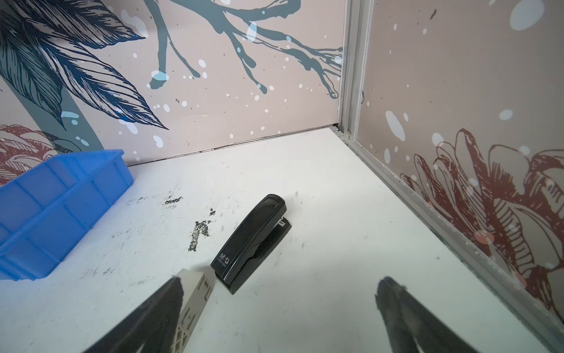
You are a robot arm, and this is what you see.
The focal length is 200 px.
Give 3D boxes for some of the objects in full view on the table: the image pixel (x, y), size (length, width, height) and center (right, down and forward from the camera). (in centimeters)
1. black stapler: [265, 226]; [9.9, 2.6, 4.8]; [-3.0, 6.8, 22.2] cm

